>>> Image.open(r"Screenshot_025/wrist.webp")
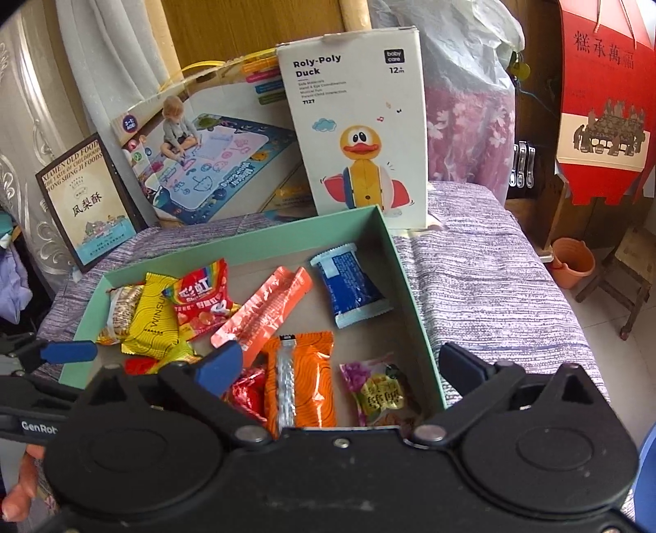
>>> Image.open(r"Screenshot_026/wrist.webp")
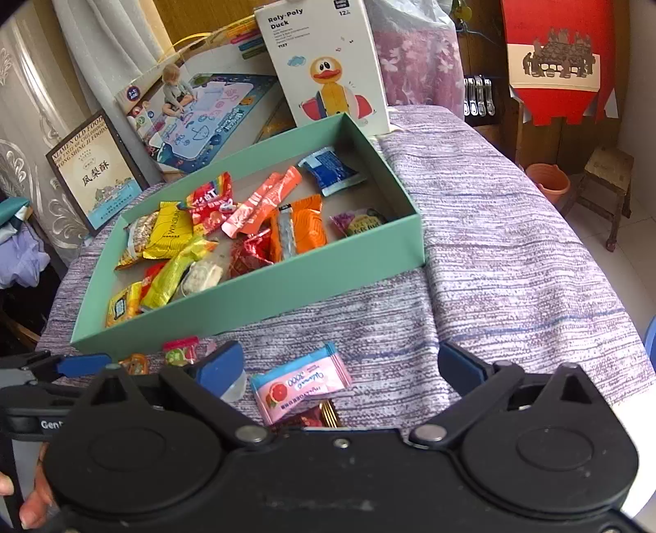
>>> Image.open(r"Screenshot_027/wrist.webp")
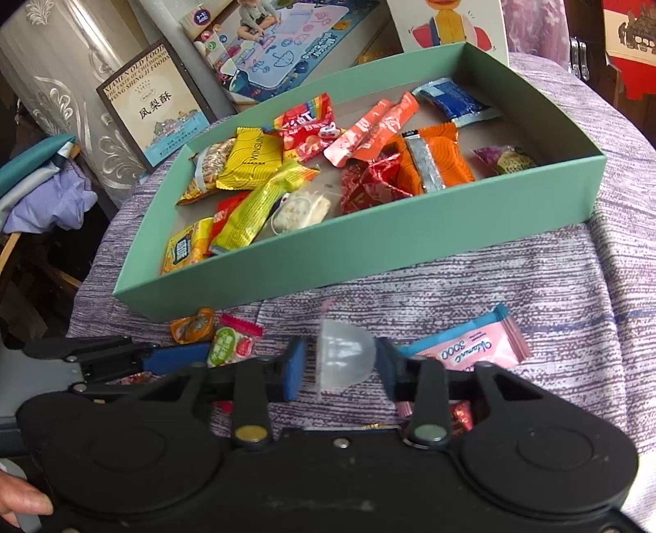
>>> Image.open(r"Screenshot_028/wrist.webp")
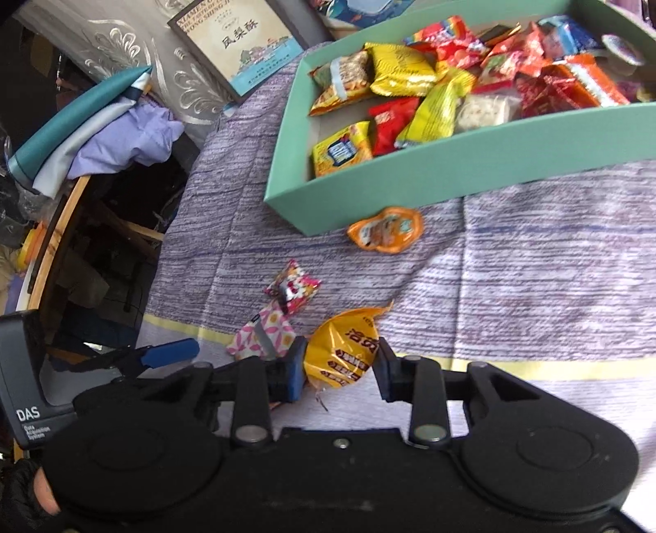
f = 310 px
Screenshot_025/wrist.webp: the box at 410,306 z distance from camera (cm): 23.4
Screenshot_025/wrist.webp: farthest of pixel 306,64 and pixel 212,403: pixel 306,64
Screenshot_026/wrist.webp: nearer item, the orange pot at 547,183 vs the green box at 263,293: green box
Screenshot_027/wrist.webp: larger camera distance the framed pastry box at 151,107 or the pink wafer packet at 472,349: framed pastry box
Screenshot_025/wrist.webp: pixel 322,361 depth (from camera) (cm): 23.9
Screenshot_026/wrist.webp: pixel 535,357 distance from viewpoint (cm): 18.2
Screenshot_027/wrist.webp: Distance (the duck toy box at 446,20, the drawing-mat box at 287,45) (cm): 23.8
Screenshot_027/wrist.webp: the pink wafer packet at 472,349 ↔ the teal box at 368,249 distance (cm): 8.1
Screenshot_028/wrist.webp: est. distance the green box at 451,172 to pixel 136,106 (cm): 46.7
